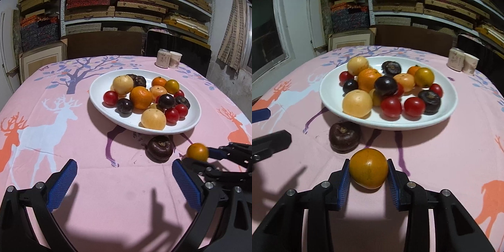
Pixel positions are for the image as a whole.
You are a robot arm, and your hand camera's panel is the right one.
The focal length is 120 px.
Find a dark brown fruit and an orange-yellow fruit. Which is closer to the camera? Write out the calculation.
Dark brown fruit: pixel (343, 137), depth ≈ 14.0 cm
Orange-yellow fruit: pixel (368, 170), depth ≈ 9.3 cm
Depths: 9.3 < 14.0
Answer: orange-yellow fruit
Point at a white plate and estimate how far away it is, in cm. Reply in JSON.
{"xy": [449, 101], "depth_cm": 16.6}
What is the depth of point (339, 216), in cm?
9.8
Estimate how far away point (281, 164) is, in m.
0.14
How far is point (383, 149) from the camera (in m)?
0.15
